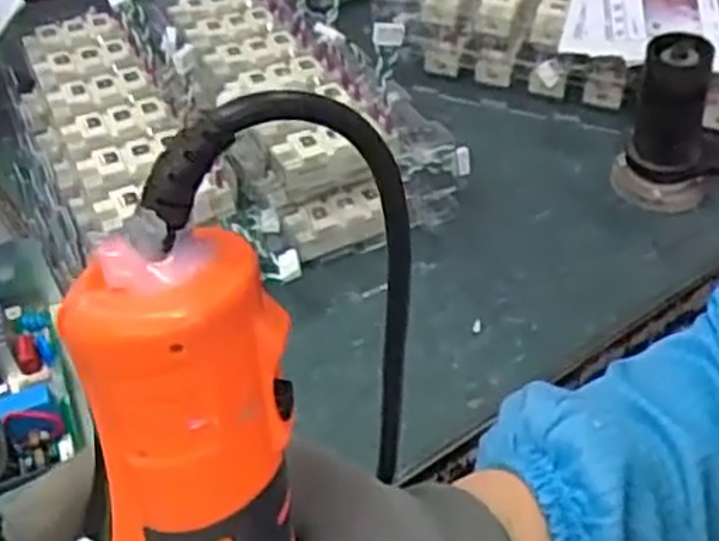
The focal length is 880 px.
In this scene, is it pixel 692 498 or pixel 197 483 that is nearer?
pixel 197 483

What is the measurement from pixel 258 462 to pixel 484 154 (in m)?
0.60

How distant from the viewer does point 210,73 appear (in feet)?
2.58

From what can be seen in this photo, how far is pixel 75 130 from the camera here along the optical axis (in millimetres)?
720

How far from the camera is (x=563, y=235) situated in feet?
2.35

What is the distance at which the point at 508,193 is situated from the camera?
0.74 m

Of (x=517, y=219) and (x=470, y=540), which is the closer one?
(x=470, y=540)

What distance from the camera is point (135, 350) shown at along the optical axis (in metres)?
0.19

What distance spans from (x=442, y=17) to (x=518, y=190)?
9.48 inches

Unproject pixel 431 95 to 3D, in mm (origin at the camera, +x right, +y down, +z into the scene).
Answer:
(73, -178, 886)

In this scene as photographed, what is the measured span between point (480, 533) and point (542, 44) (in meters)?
0.65

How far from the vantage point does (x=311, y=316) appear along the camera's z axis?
650mm

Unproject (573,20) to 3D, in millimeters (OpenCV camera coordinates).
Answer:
(197, -230, 803)

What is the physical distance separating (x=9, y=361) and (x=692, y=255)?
505mm

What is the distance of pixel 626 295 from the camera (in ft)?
2.17

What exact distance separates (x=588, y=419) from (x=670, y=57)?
0.44 metres

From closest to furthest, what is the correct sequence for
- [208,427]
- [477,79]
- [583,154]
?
[208,427] < [583,154] < [477,79]

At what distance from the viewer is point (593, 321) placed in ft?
2.10

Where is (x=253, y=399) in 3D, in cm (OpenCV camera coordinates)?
(-2.4, 2.9, 20.4)

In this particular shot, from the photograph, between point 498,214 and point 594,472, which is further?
point 498,214

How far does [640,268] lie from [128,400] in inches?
21.89

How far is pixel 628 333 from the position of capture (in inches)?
25.17

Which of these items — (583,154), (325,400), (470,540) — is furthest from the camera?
(583,154)
